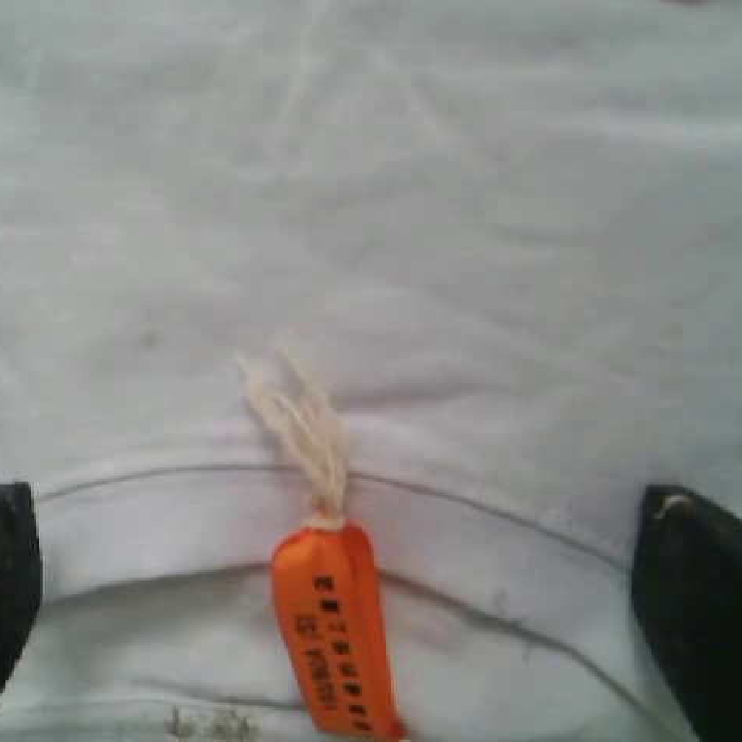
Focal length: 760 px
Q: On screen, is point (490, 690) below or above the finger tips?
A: Below
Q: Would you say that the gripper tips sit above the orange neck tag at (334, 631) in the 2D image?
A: Yes
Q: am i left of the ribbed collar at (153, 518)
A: No
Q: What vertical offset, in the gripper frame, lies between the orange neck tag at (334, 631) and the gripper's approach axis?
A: Down: 0.6 in
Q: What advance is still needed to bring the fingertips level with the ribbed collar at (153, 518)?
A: 0.6 in
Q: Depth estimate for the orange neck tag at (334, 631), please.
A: 4.8 in
